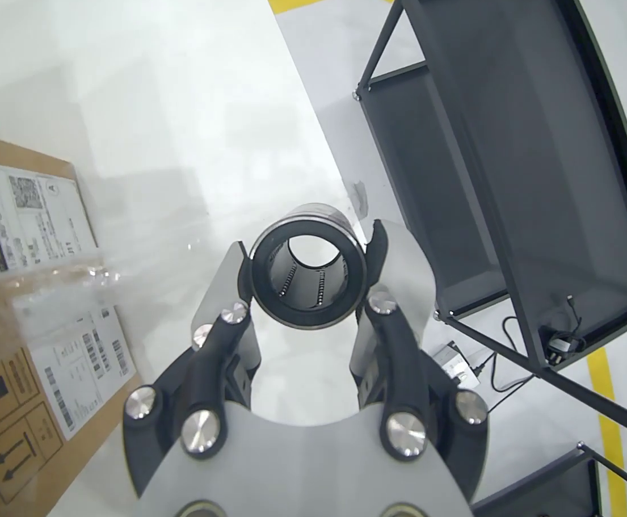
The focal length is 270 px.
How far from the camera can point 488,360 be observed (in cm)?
92.5

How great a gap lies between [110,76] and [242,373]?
304mm

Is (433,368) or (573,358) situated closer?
(433,368)

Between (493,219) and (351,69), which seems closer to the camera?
(493,219)

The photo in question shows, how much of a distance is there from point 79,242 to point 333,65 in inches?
35.81

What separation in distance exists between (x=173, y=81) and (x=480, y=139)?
51.1 cm

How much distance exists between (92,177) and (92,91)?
3.18 inches

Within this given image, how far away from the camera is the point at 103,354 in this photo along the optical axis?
22.7cm

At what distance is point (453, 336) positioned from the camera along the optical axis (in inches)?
37.93

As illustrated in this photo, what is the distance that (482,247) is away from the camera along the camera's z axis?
2.900 feet

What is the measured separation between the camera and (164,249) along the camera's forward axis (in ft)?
0.85

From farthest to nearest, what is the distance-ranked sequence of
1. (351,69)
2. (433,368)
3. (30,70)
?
(351,69), (30,70), (433,368)

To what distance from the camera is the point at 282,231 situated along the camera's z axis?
10.7cm

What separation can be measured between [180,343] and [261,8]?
33.6cm

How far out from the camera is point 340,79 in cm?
85.1

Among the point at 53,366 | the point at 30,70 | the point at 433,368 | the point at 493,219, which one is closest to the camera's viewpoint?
the point at 433,368

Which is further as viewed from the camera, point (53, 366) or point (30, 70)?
point (30, 70)

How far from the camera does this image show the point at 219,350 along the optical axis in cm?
7.8

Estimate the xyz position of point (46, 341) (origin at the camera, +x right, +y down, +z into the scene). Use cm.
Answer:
(-18.1, 5.7, 17.5)

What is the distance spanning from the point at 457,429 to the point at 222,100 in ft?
0.95

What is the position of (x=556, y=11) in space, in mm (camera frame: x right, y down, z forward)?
(519, -525, 488)

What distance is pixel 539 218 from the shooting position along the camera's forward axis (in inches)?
20.15

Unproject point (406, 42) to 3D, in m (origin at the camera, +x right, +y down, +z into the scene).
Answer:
(0.312, -0.728, 0.856)
